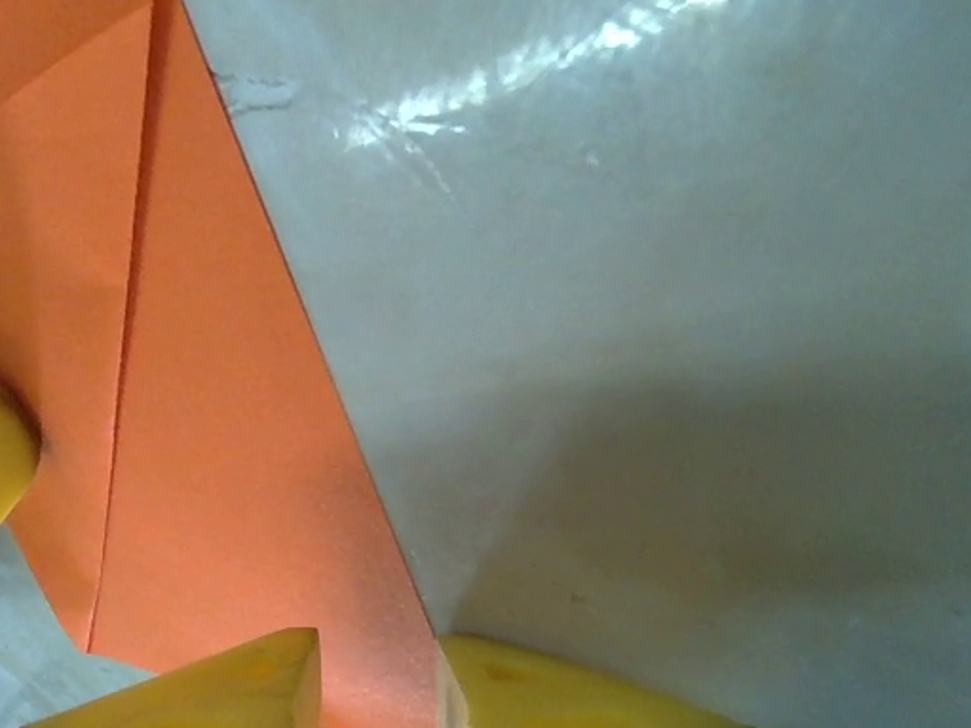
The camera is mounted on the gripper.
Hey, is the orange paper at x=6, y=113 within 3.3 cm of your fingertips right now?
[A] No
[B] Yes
A
